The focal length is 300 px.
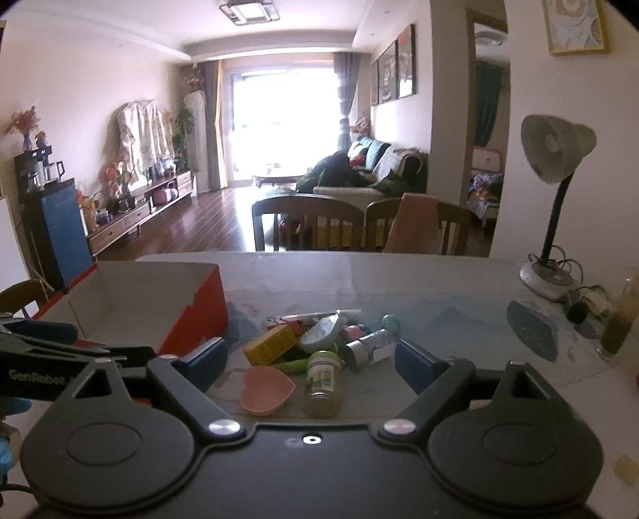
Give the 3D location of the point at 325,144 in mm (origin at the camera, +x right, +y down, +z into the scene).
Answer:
(197, -2165, 4658)

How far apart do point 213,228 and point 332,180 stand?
158.1cm

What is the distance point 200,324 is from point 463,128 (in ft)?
7.40

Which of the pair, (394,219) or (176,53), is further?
(176,53)

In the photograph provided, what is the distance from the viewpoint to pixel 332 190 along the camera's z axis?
2.03 m

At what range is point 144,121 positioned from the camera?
3.00 metres

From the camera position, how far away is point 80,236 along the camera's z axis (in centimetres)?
192.1

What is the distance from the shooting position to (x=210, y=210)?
3830 mm

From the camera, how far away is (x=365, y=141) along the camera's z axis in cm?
391.5

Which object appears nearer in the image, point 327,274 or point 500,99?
point 327,274

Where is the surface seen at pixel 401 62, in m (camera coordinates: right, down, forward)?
(0.847, -2.034, 2.247)

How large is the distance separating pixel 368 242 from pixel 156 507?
3.791 ft

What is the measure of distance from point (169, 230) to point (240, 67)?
3136mm

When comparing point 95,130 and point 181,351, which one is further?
point 95,130

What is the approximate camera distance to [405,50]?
6.802 ft

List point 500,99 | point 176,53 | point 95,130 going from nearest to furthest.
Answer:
1. point 95,130
2. point 176,53
3. point 500,99

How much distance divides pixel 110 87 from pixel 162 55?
4.121ft

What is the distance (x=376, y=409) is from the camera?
335 millimetres

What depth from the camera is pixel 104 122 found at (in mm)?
2344

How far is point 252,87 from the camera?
4252 mm

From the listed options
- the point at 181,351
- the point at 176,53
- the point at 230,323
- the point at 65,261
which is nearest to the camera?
the point at 181,351

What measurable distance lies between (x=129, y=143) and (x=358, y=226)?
315.7 cm

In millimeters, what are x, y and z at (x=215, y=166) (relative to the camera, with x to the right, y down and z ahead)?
(-1665, -1819, 4602)
